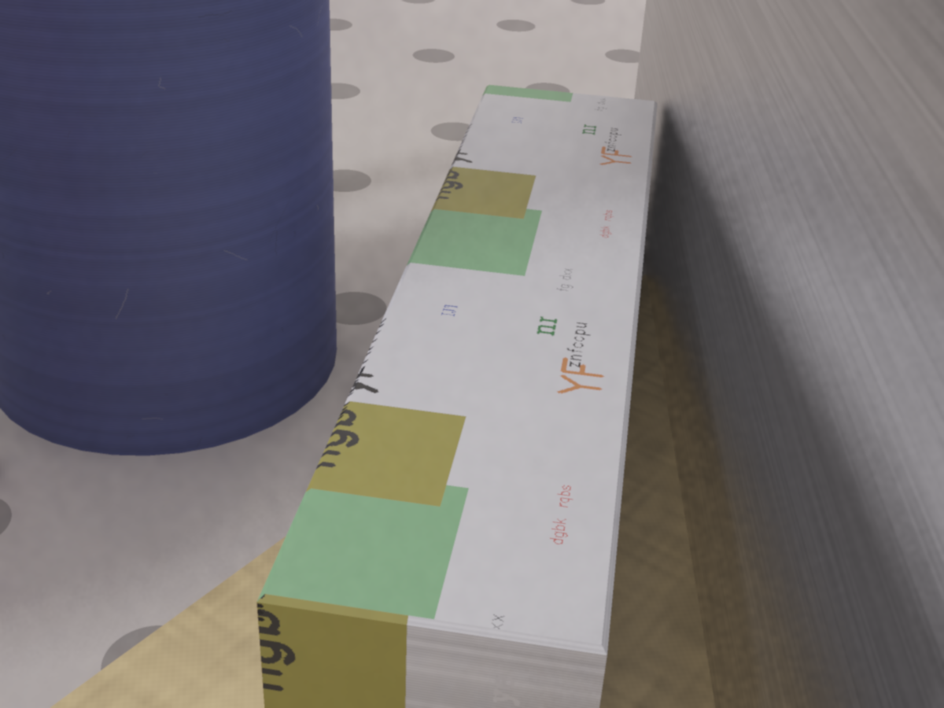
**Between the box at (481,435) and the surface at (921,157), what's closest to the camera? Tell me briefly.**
It's the surface at (921,157).

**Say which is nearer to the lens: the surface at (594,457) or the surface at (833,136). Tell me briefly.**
The surface at (833,136) is closer.

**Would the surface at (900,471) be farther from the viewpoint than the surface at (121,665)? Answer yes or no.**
No

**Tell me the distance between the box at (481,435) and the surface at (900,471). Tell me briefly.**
Somewhere around 3.0 in.

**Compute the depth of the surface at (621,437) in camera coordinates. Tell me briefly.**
Depth: 7.0 in.

